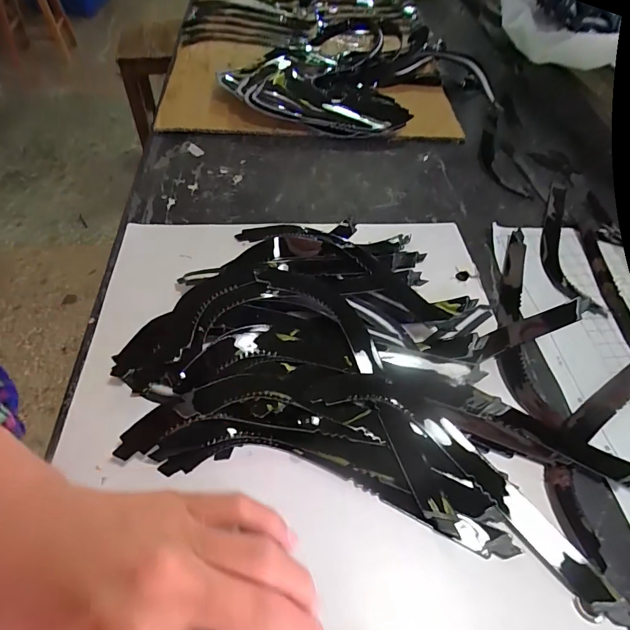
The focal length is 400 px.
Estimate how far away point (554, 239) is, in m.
0.403
